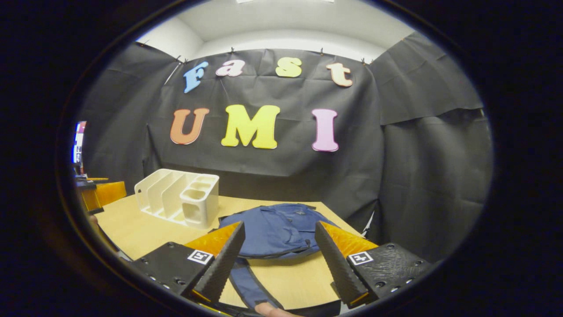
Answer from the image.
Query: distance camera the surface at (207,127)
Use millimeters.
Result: 852 mm.
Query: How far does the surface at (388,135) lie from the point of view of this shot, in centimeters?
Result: Depth: 75.4 cm.
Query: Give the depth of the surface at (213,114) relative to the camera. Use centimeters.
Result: The depth is 85.6 cm.
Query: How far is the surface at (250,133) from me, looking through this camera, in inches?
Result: Roughly 34.5 in from the viewpoint.
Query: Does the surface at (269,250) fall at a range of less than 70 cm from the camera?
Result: Yes.
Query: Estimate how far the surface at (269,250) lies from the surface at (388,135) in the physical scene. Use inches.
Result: roughly 39.7 in
